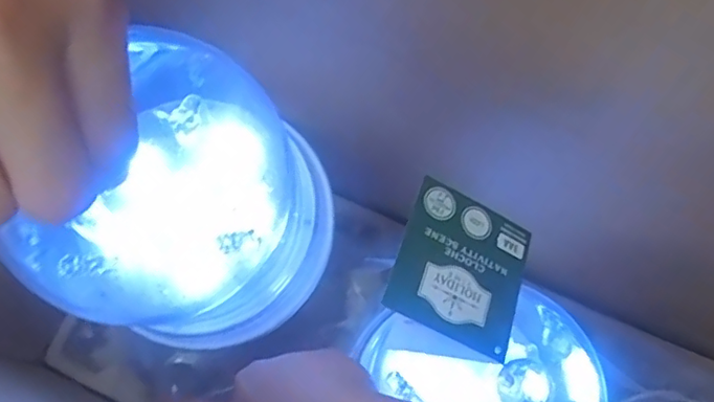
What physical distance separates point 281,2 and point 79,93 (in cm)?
19.9

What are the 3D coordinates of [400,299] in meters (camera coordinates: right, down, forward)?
(0.019, 0.044, 0.263)

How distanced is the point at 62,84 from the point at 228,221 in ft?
0.588

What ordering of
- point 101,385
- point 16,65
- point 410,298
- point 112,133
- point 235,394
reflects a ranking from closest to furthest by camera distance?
point 16,65 < point 112,133 < point 410,298 < point 235,394 < point 101,385

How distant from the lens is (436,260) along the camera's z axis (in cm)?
27.6

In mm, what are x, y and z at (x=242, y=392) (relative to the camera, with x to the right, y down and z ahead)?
(-57, 96, 298)

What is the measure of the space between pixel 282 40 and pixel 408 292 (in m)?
0.162

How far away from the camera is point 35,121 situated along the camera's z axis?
136 mm

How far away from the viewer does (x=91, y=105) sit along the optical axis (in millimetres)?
146

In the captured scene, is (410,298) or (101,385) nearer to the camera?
(410,298)

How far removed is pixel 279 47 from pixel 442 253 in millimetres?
152

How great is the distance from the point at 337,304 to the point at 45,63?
1.053 ft

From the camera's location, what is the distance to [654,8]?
10.73 inches

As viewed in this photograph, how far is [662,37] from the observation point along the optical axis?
0.911 feet

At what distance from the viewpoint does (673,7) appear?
26.6 cm

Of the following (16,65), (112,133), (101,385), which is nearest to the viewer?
(16,65)

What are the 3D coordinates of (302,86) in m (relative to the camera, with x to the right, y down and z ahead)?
(-0.033, -0.070, 0.362)

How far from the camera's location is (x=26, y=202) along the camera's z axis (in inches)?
5.66

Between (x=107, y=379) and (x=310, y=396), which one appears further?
(x=107, y=379)

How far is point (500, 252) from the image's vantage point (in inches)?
11.46

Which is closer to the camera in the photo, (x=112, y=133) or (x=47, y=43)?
(x=47, y=43)

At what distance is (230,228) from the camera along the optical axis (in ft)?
1.030

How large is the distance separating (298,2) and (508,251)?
174 mm
